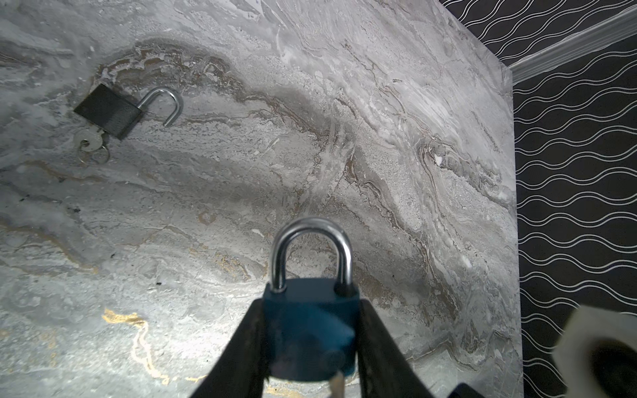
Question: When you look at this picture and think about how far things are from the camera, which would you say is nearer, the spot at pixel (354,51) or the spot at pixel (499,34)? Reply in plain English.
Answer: The spot at pixel (354,51) is closer to the camera.

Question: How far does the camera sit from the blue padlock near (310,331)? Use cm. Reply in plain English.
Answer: Roughly 7.9 centimetres.

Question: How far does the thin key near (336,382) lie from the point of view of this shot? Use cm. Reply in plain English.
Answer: I'd say 5.7 centimetres.

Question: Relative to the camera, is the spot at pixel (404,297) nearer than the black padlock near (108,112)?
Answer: No

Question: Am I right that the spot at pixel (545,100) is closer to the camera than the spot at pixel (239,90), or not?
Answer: No

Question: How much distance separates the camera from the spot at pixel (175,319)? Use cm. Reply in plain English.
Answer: 19.0 centimetres, roughly.

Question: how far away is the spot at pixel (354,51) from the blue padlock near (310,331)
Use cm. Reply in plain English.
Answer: Estimated: 33.8 centimetres.

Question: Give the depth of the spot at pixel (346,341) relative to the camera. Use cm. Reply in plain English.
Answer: About 8.0 centimetres.

